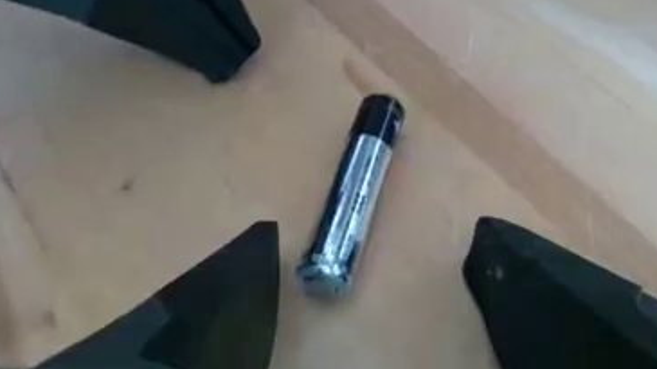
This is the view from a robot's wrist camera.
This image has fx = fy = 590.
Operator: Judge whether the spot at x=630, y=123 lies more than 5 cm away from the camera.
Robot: yep
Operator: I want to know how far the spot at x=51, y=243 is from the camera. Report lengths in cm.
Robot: 12.6 cm
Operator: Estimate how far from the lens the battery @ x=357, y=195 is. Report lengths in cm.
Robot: 11.1 cm
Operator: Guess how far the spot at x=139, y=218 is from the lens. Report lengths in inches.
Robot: 5.0 in
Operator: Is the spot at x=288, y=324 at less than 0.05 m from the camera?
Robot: nope
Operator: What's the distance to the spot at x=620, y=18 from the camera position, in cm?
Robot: 14.0 cm
